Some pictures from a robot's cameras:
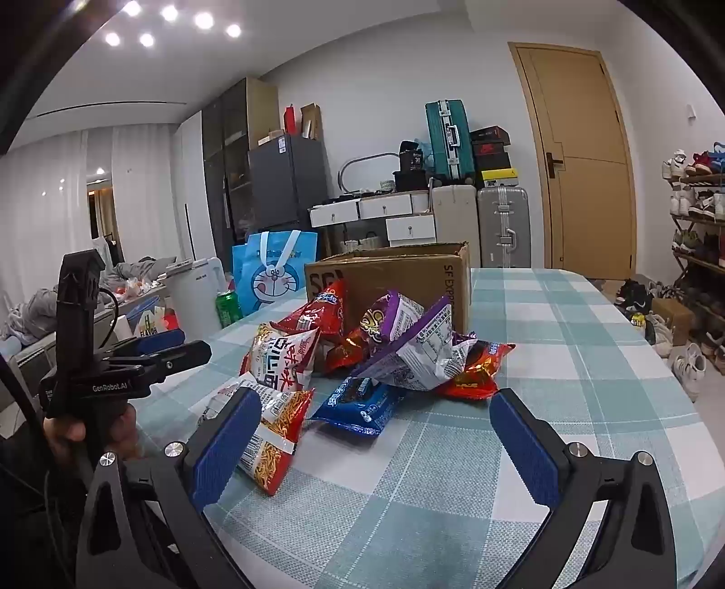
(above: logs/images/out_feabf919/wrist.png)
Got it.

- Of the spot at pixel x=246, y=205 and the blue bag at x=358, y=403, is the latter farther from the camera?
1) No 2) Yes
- 1
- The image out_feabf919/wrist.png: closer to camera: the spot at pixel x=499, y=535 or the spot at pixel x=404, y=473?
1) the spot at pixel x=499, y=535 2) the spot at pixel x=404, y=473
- 1
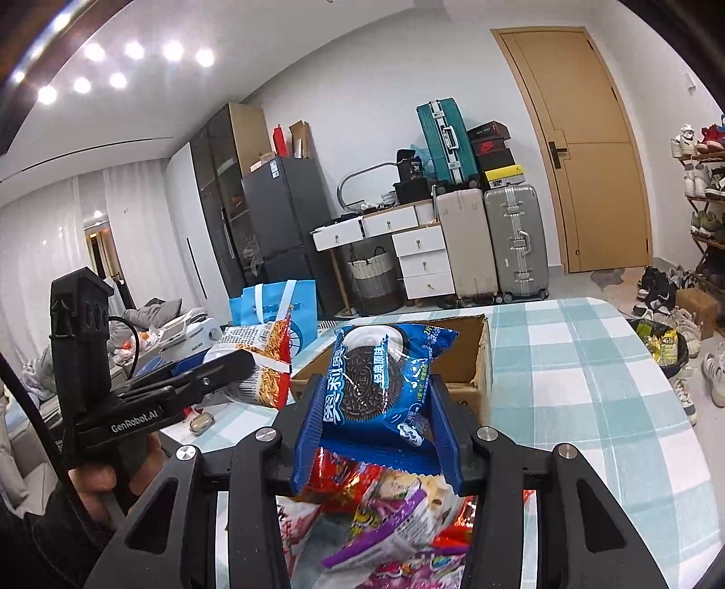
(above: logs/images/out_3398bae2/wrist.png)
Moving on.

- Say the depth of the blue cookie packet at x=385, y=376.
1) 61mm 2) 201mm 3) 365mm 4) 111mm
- 4
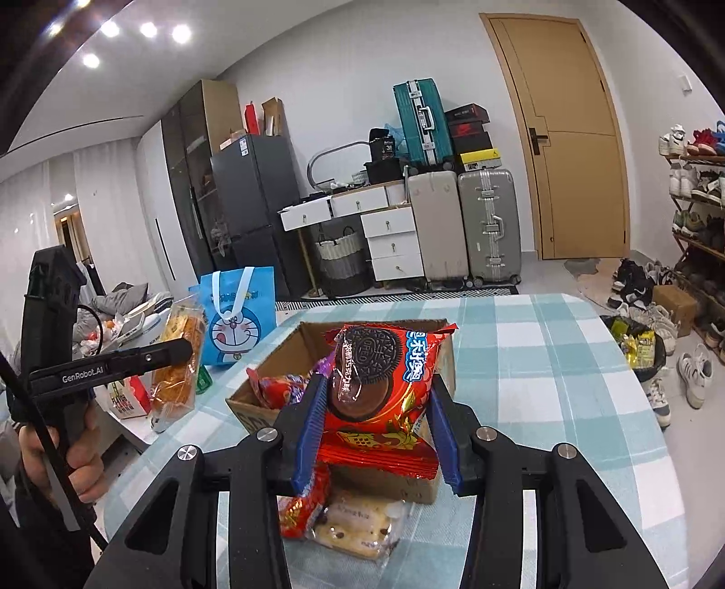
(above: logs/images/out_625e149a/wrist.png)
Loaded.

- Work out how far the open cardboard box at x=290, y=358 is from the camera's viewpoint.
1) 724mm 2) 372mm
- 2
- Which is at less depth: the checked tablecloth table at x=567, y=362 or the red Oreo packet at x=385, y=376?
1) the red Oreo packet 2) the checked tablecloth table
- 1
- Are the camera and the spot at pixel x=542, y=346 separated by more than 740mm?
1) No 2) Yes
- 1
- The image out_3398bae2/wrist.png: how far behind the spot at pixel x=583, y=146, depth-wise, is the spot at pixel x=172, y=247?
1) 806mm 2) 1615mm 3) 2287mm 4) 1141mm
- 2
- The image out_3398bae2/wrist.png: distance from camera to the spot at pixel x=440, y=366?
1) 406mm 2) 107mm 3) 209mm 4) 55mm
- 1
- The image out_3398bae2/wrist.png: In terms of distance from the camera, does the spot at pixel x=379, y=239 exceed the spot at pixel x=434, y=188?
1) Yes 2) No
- 1
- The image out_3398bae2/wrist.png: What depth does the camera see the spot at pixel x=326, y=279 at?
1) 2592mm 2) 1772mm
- 1
